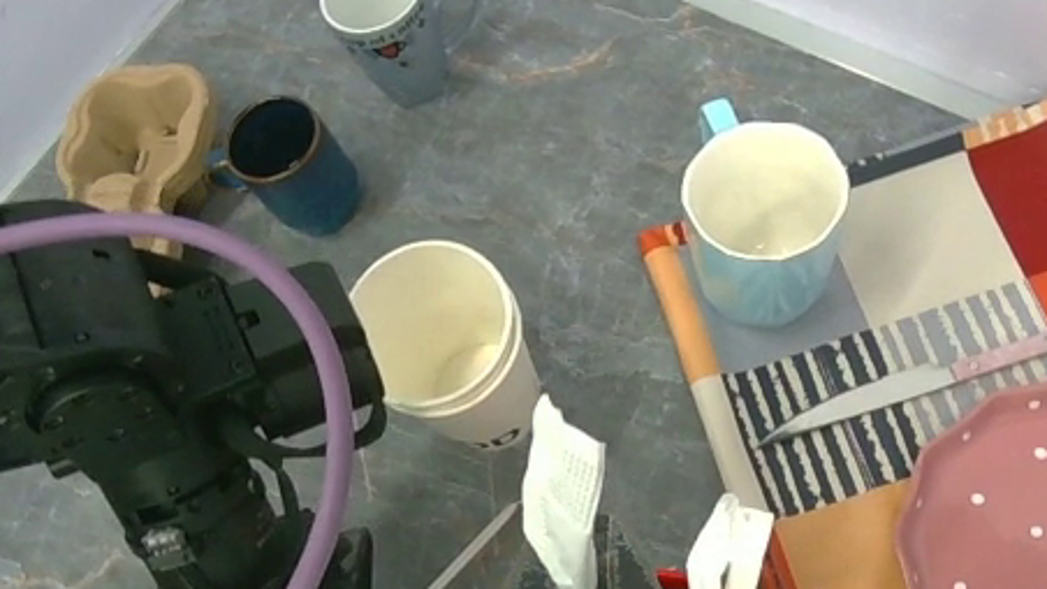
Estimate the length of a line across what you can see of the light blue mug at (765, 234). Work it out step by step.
Physical span ≈ 11.6 cm
Endpoints: (765, 121), (765, 328)
Span in pixels = 328 - 121 = 207 px
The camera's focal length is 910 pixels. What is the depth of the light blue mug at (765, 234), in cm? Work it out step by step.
Distance from the camera = focal length · physical span / span in pixels = 910 · 11.6 / 207 = 51.0 cm
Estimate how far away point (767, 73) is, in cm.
61.7
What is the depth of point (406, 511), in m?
0.555
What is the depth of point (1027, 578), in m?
0.476
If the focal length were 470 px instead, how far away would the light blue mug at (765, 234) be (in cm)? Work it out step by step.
Distance from the camera = focal length · physical span / span in pixels = 470 · 11.6 / 207 = 26.3 cm
